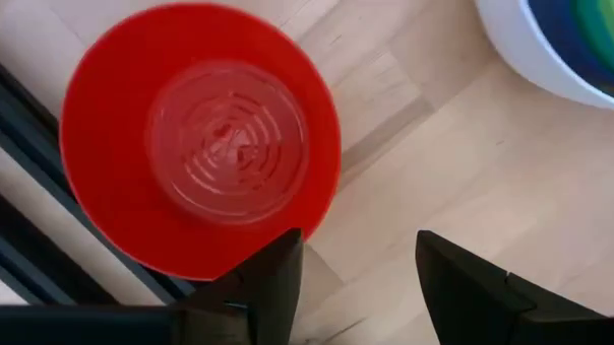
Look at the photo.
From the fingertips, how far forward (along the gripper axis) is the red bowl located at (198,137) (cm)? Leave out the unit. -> 7.8
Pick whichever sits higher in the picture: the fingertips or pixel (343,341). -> the fingertips
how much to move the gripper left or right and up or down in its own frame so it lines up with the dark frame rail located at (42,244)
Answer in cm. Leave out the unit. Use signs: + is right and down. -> [-17.2, 3.8]
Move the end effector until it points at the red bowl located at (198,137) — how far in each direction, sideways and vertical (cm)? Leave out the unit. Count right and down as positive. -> [-8.0, -2.0]
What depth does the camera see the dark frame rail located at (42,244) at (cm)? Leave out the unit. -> 18.4
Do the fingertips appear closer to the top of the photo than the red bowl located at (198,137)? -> no
